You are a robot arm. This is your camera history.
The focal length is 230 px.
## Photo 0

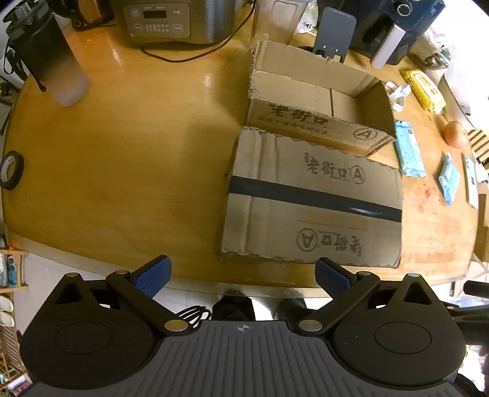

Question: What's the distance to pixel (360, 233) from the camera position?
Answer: 9.1 inches

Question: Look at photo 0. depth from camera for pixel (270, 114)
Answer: 9.9 inches

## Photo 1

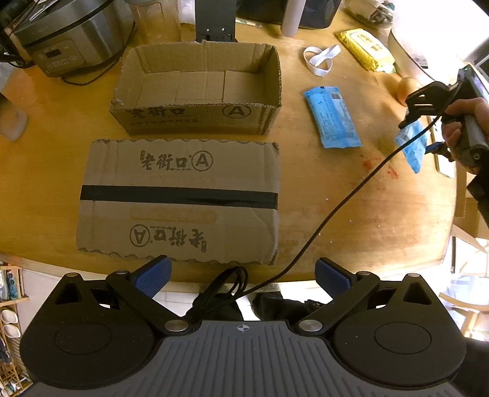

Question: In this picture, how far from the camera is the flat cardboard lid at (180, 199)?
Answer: 8.4 inches

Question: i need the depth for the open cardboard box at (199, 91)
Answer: 11.6 inches

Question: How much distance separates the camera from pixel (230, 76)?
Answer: 11.5 inches

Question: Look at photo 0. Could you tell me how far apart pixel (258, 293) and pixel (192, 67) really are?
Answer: 14.2 inches

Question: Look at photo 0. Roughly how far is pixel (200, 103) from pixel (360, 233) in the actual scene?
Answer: 10.9 inches

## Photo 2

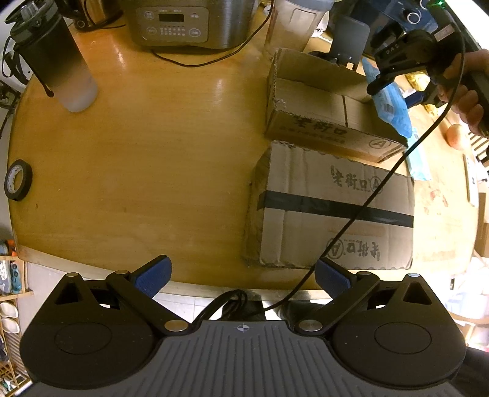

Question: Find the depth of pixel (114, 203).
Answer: 10.9 inches

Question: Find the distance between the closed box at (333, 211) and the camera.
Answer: 8.9 inches

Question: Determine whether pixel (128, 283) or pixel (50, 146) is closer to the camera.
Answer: pixel (128, 283)

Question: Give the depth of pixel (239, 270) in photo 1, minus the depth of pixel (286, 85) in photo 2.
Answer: -1.9 inches

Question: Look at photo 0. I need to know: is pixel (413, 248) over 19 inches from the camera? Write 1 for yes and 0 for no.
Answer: 0

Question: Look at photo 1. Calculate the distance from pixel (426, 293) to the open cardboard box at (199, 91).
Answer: 13.6 inches

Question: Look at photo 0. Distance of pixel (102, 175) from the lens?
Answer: 10.5 inches

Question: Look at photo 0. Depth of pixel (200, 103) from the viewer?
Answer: 11.9 inches

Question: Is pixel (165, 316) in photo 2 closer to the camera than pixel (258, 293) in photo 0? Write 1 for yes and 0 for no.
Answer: 1

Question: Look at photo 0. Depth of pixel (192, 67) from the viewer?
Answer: 12.1 inches

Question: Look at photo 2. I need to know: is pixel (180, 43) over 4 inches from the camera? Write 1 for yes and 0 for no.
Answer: 1

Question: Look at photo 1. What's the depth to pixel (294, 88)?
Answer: 12.4 inches

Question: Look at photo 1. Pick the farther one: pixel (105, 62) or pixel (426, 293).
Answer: pixel (105, 62)

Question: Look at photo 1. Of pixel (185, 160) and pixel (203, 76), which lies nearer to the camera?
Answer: pixel (185, 160)

